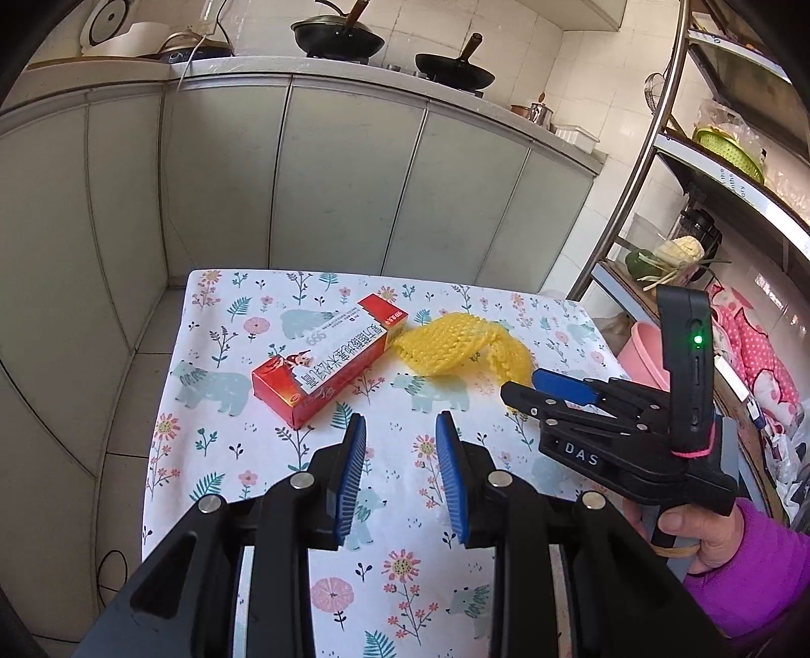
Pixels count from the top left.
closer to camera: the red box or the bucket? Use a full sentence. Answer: Between the bucket and the red box, the nearer to the camera turns out to be the red box.
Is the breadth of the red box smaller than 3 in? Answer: yes
